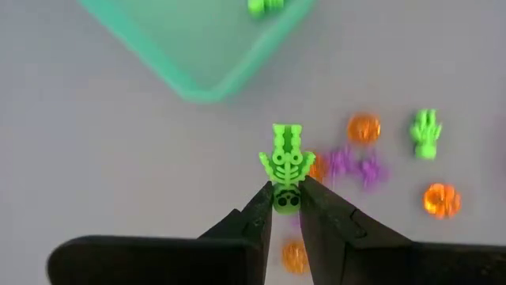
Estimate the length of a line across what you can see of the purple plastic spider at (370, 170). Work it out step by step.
Real size ~ 2.2 cm
Edges: (365, 158), (377, 183)
Size in pixels = sqrt((377 - 365)**2 + (183 - 158)**2) = 28 px
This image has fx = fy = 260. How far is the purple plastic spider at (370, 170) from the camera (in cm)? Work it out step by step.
Distance = focal length * real size / size in pixels = 260 * 2.2 / 28 = 20.4 cm
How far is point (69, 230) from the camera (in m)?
0.210
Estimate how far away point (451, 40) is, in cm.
19.2
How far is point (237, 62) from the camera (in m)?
0.199
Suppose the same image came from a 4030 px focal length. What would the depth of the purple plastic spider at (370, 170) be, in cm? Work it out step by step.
Distance = focal length * real size / size in pixels = 4030 * 2.2 / 28 = 316.6 cm
